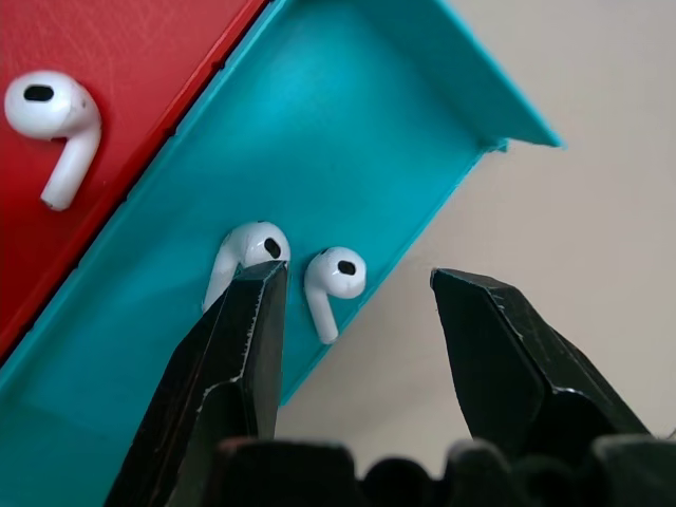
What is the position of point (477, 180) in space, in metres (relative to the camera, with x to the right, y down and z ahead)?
(0.047, -0.024, 0.137)

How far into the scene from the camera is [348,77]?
4.59 inches

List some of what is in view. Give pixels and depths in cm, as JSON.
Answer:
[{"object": "teal tray", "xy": [349, 127], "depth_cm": 12.0}]

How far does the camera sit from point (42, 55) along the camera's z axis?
0.09 m

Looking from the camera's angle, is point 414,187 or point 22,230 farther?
point 414,187

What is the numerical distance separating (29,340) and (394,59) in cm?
11.3

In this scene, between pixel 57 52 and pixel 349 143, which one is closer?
pixel 57 52

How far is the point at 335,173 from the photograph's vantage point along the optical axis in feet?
0.40

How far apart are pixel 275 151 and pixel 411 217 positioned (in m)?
0.05

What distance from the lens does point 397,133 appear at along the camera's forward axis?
12.5 centimetres

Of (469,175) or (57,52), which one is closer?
(57,52)

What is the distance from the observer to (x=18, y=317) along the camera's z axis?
0.10 meters

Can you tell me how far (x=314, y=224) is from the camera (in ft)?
0.41

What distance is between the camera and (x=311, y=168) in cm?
12.0

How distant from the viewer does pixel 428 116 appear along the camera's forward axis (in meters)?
0.13

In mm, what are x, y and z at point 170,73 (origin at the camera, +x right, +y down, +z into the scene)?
(-39, -43, 101)

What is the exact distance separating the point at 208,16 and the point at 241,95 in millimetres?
19

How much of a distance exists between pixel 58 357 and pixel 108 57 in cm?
7.7
